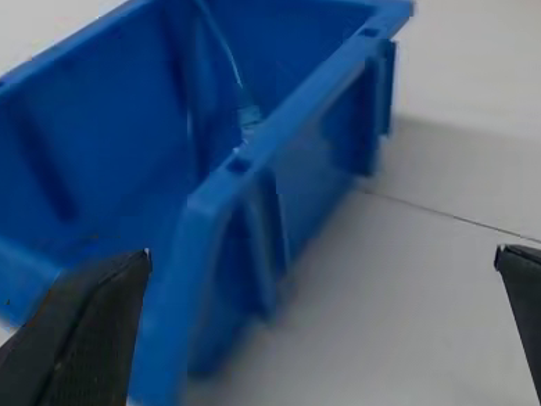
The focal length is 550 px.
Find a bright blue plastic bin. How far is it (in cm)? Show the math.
Location: (71, 161)
Edge pixels: (46, 51), (310, 238)
Span in the image = sqrt((310 - 46)**2 + (238 - 51)**2) = 324 px
Actual span ~ 13.6 cm
Distance from the camera = focal length * actual span / span in the image = 550 * 13.6 / 324 = 23.1 cm
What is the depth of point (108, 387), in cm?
7.8
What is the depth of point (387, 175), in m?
0.276
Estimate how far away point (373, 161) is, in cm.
26.2
